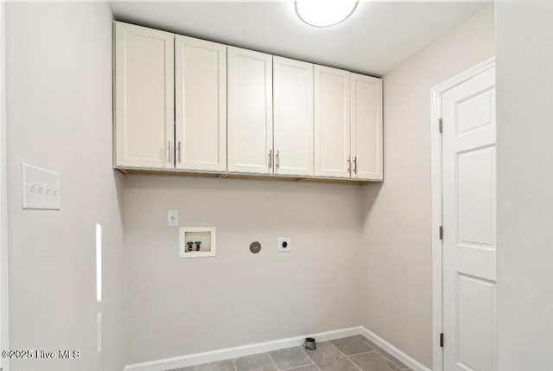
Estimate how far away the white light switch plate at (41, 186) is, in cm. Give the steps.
Edges: (34, 166), (34, 209)
Physical span ≈ 13.9 cm
Apparent span = 209 - 166 = 43 px
Focal length ≈ 270 px
Depth = focal length × physical span / apparent span = 270 × 13.9 / 43 = 87.3 cm
